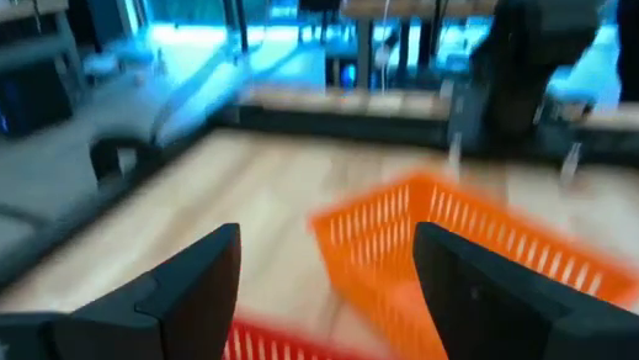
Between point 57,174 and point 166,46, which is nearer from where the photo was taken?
point 57,174

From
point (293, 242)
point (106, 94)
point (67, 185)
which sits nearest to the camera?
point (293, 242)

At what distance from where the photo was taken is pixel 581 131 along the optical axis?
0.447 m

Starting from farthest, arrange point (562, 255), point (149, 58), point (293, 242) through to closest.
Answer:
point (149, 58) → point (293, 242) → point (562, 255)

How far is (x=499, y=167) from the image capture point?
0.429 meters

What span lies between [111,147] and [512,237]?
1.385 ft

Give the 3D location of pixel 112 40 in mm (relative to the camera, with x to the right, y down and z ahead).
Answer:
(-2034, -1374, 3746)

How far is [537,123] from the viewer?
1.448 feet

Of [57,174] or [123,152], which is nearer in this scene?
[123,152]

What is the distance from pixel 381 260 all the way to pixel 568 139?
26.9 centimetres

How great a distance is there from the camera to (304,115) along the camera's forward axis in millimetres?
555

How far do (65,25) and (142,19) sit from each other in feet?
4.015

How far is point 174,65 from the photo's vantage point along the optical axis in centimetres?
402.4

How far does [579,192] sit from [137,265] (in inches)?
15.66

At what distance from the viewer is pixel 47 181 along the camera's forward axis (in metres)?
2.173

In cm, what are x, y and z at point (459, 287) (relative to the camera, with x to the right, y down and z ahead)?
(2.9, 2.2, 8.5)

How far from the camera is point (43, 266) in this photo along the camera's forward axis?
31.6 centimetres

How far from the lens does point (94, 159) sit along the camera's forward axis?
0.460m

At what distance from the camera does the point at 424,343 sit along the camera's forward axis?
0.679ft

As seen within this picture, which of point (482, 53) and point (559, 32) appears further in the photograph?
point (482, 53)

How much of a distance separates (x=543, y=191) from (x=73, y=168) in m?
2.570

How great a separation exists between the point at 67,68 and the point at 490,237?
12.021 feet

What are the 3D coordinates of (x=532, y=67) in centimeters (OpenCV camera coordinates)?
(20.2, -10.7, 38.7)
